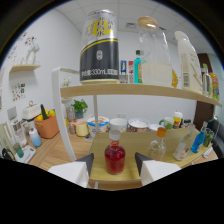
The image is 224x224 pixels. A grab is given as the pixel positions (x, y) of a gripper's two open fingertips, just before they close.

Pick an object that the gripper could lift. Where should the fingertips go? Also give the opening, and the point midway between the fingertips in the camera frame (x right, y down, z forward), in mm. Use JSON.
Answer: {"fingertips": [[102, 152], [126, 143]], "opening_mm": 43, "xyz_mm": [4, 55, 128]}

